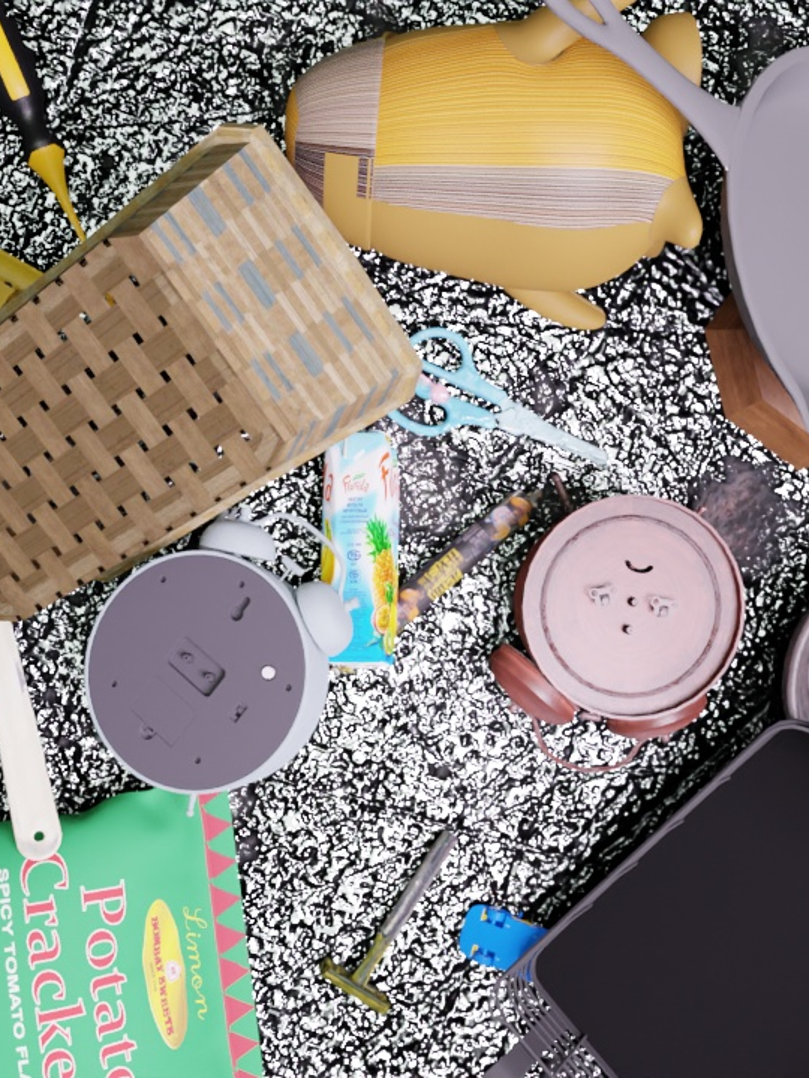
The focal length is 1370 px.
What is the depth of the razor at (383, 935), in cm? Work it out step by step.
Edge pixels: (447, 829), (375, 1012)
Actual span parallel to the image plane ≈ 11.0 cm
Apparent span = √((447 − 375)² + (1012 − 829)²) = 197 px
Depth = focal length × actual span ÷ apparent span = 1370 × 11.0 ÷ 197 = 76.5 cm
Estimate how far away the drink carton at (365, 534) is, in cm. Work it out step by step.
Edge pixels: (361, 432), (361, 665)
Actual span parallel to the image plane ≈ 12.6 cm
Apparent span = 665 − 432 = 233 px
Depth = focal length × actual span ÷ apparent span = 1370 × 12.6 ÷ 233 = 74.1 cm
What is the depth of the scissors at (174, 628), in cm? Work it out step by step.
Edge pixels: (221, 516), (221, 770)
Actual span parallel to the image plane ≈ 14.0 cm
Apparent span = 770 − 516 = 254 px
Depth = focal length × actual span ÷ apparent span = 1370 × 14.0 ÷ 254 = 75.5 cm
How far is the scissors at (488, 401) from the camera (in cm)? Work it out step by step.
Edge pixels: (416, 395), (606, 453)
Actual span parallel to the image plane ≈ 11.2 cm
Apparent span = √((606 − 416)² + (453 − 395)²) = 199 px
Depth = focal length × actual span ÷ apparent span = 1370 × 11.2 ÷ 199 = 77.1 cm
